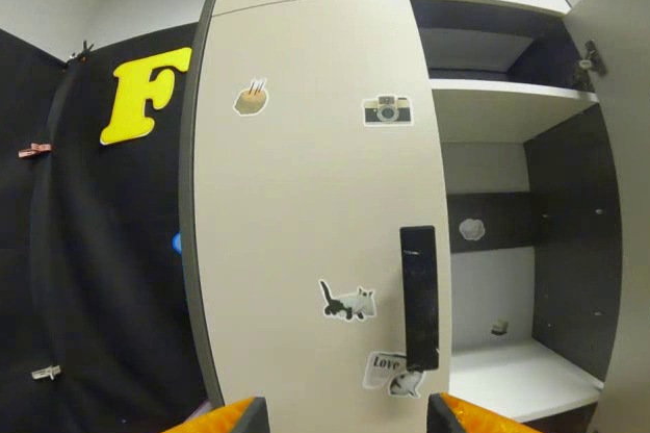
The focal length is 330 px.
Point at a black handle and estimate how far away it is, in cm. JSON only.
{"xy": [415, 236], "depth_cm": 26.8}
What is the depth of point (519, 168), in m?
0.565
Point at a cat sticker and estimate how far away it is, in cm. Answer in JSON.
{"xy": [355, 304], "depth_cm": 31.2}
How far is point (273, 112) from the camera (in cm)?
31.1
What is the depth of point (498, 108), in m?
0.385
